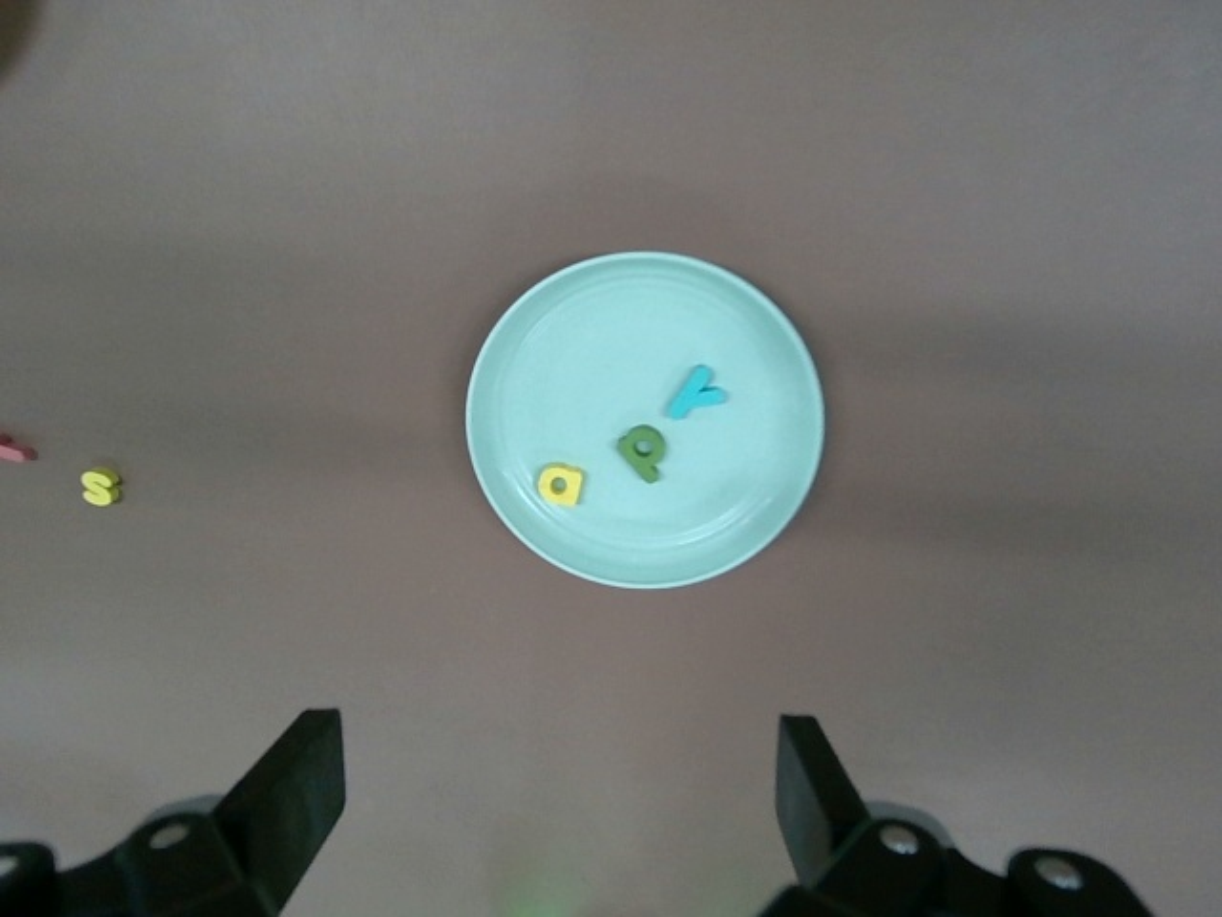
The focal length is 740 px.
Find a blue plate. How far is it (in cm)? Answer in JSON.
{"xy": [625, 342], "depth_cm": 41.5}
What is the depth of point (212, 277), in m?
0.429
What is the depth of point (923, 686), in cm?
48.6
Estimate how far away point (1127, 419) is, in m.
0.408
